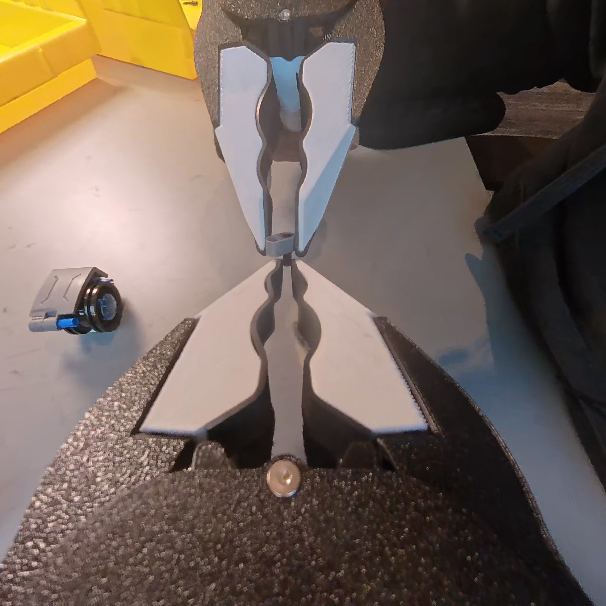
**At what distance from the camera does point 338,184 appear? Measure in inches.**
It's roughly 10.0in from the lens.

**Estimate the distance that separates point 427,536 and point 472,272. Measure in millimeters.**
Straight line: 207mm.

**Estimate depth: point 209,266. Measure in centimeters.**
Point 209,266 sits about 20.8cm away.

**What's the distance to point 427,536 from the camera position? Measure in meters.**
It's roughly 0.048m from the lens.

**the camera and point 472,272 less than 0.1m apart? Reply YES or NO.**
NO

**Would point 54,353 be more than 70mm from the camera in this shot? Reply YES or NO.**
YES

